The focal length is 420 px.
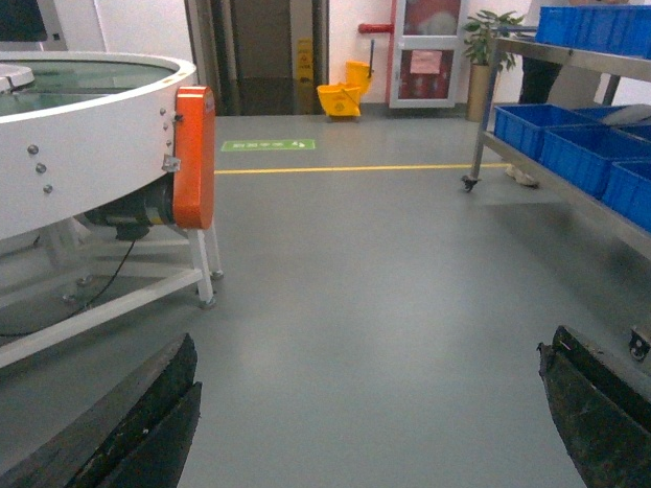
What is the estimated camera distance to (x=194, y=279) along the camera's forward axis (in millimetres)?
1582

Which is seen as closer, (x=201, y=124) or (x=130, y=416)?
(x=130, y=416)

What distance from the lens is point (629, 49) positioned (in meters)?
1.524

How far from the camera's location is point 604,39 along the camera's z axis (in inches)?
67.68

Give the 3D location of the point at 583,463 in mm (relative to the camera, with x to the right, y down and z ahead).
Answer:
(58, 49, 91)

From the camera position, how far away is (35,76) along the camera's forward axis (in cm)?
163.7

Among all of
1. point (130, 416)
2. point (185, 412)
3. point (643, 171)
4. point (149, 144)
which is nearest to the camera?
point (130, 416)

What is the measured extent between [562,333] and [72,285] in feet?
6.356

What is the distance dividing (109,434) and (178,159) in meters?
1.306

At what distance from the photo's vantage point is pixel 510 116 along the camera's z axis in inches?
87.04

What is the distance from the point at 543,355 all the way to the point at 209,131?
1.358m

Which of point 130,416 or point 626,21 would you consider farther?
point 626,21

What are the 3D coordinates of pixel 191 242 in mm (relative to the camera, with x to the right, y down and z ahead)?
(-481, -4, 1529)

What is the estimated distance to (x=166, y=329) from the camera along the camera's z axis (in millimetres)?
1549

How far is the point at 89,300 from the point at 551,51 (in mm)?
2184

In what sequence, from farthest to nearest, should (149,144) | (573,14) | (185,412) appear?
(573,14) > (149,144) > (185,412)

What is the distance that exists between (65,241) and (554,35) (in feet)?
7.860

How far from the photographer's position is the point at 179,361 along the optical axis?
0.091 meters

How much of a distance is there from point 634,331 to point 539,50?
1295mm

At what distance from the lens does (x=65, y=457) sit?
0.212ft

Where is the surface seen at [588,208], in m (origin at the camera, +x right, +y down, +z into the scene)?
(1.036, -0.141, 1.626)

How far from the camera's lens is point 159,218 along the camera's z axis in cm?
130.9
